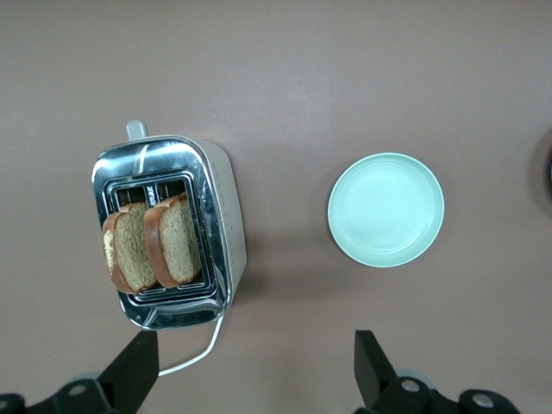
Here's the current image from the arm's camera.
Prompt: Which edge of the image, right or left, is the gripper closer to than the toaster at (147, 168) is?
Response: Right

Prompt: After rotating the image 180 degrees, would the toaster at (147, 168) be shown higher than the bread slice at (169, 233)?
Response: No

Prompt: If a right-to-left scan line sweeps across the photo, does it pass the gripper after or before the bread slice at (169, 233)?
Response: Before

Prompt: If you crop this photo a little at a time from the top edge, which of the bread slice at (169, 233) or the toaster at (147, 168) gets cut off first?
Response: The toaster

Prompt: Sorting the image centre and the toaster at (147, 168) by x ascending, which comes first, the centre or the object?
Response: The object

